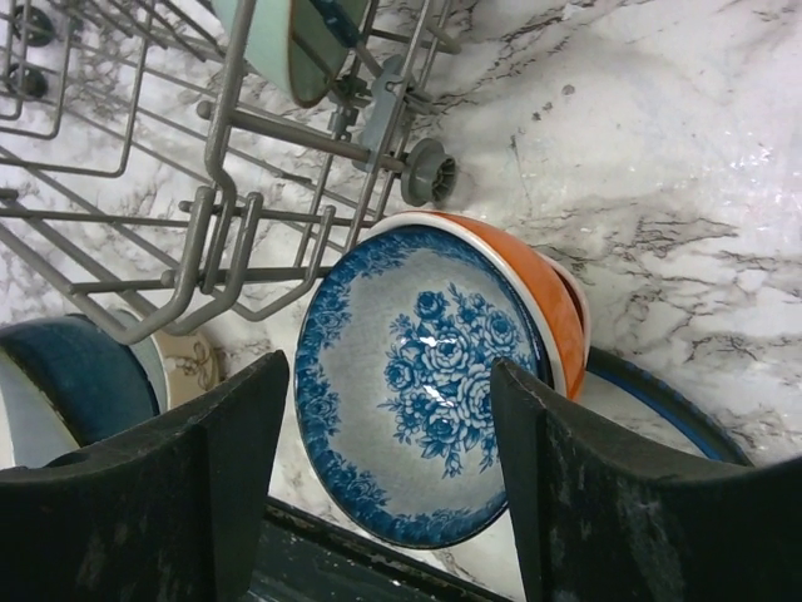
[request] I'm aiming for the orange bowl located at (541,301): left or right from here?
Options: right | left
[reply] right
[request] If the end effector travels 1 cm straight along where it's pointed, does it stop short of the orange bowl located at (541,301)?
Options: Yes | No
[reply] Yes
